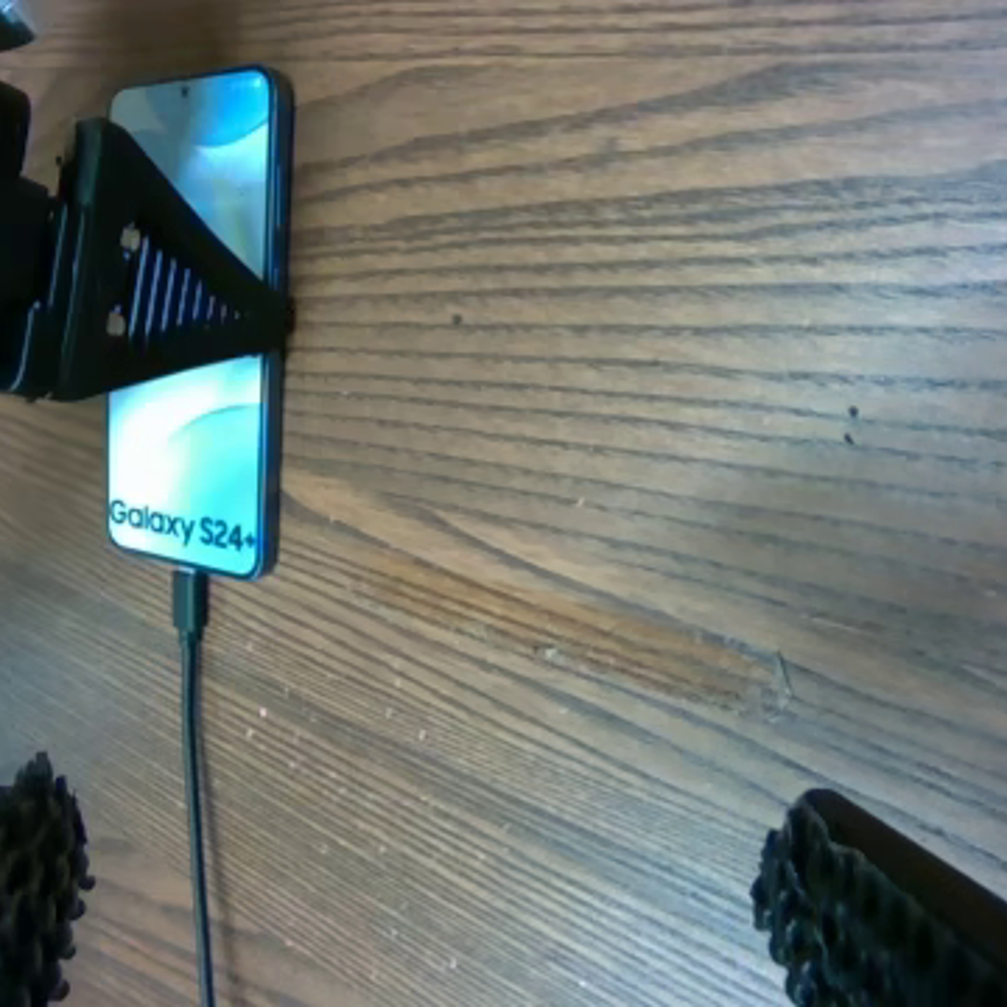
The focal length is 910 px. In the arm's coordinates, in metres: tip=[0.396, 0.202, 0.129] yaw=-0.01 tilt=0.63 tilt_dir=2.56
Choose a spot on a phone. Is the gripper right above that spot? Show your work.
Phone: pixel (194, 420)
Spot straight below the gripper: (761, 597)
Gap right in the picture ≈ -0.181 m
Gap up in the picture ≈ 0.038 m
Picture right, in the arm's axes = (cos(yaw), sin(yaw)) = (cos(-0.01), sin(-0.01)) = (1.000, -0.010)
Picture up, in the arm's axes = (-sin(yaw), cos(yaw)) = (0.010, 1.000)
Move = gap right · picture right + gap up · picture up = -0.181 · (1.000, -0.010) + 0.038 · (0.010, 1.000) = (-0.181, 0.040) m
New position = tip + move = (0.396, 0.202) + (-0.181, 0.040) = (0.215, 0.242) m
Length of the move = √((-0.181)² + 0.040²) = 0.185 m
Lined up (within 0.02 m)? 0.185 ≥ 0.02, so no
